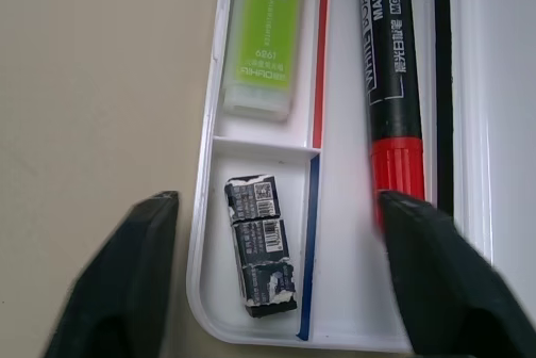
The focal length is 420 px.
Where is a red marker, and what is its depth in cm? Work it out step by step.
Pixel: (391, 81)
Endpoints: (364, 65), (415, 61)
Size in the image = √((415 − 364)² + (65 − 61)²) = 51 px
True size ≈ 1.7 cm
Depth = focal length × true size ÷ size in the image = 420 × 1.7 ÷ 51 = 14.0 cm
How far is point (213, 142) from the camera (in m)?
0.139
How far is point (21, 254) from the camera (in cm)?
13.0
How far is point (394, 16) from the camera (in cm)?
15.0
